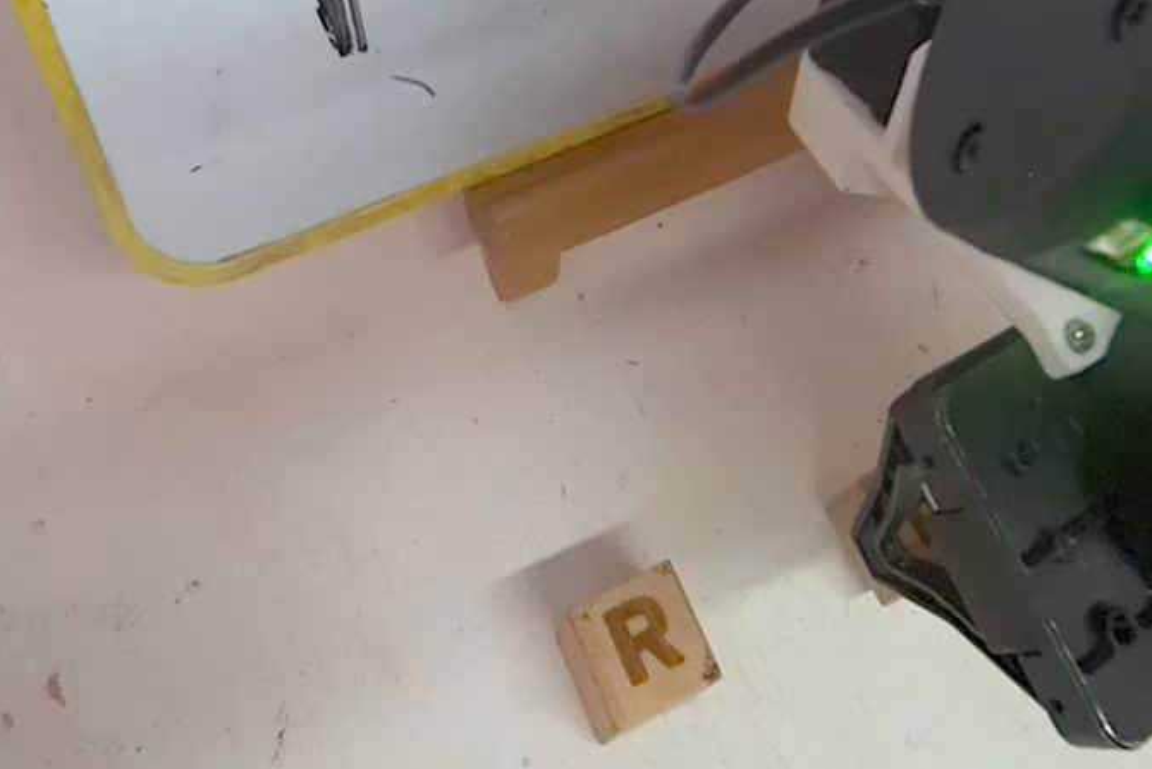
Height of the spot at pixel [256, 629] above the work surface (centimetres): 0.0
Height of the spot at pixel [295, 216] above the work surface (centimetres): 6.1
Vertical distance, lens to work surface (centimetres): 32.1
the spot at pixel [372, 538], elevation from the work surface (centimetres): 0.0
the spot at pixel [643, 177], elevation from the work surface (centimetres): 4.3
